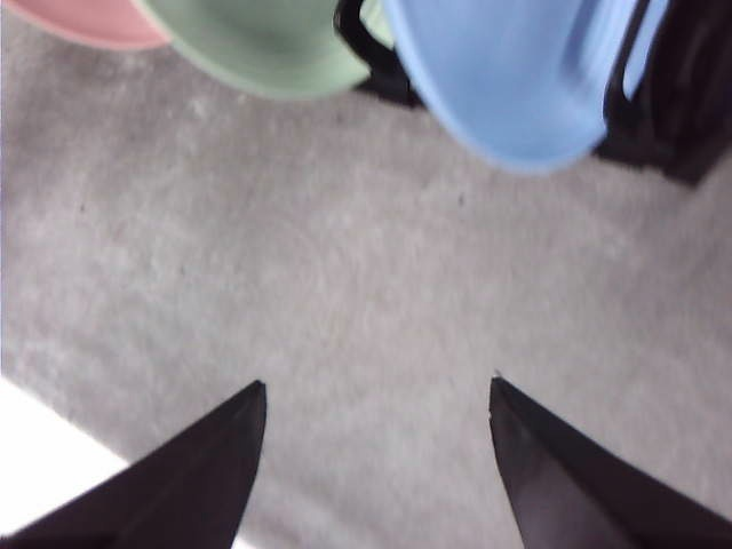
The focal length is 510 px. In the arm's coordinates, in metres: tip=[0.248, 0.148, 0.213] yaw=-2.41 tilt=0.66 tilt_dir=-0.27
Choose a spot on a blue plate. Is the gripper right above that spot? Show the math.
Blue plate: pixel (503, 81)
Going straight down, the gripper lands at: (499, 378)
Offset right in the picture ≈ 0.018 m
Offset up in the picture ≈ 0.133 m
Picture right, in the arm's axes = (cos(yaw), sin(yaw)) = (cos(-2.41), sin(-2.41)) = (-0.744, -0.668)
Picture up, in the arm's axes = (-sin(yaw), cos(yaw)) = (0.668, -0.744)
Move = offset right × picture right + offset up × picture up = 0.018 × (-0.744, -0.668) + 0.133 × (0.668, -0.744) = (0.075, -0.111) m
New position = tip + move = (0.248, 0.148) + (0.075, -0.111) = (0.323, 0.037) m
Length of the move = √(0.075² + (-0.111)²) = 0.134 m
Lined up (within 0.02 m)? 0.134 ≥ 0.02, so no
